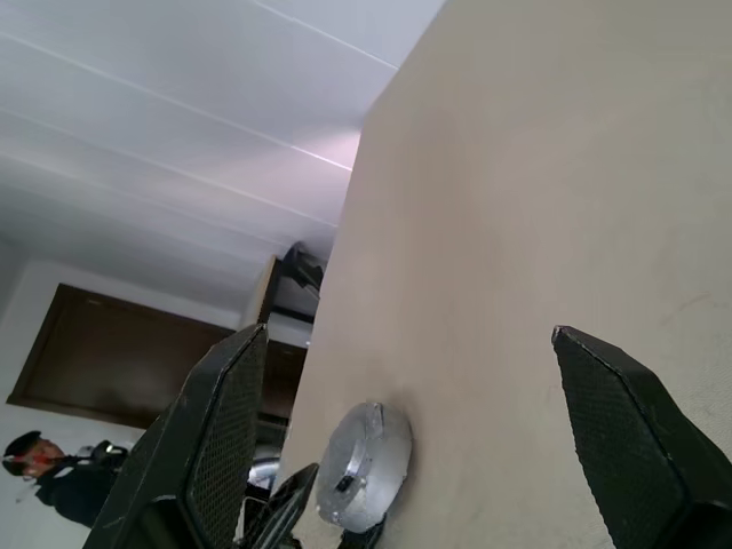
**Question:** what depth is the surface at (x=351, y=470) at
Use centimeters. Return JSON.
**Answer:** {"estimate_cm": 29.6}

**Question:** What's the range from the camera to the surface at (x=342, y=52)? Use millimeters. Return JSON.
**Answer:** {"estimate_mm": 778}

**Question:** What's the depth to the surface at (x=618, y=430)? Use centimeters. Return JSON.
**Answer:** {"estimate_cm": 7.7}

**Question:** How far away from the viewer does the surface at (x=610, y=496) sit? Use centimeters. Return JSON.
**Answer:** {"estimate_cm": 7.9}

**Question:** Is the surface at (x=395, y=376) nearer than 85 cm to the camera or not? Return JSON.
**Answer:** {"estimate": true}

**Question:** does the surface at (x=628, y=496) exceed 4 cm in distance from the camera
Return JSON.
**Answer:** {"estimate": true}

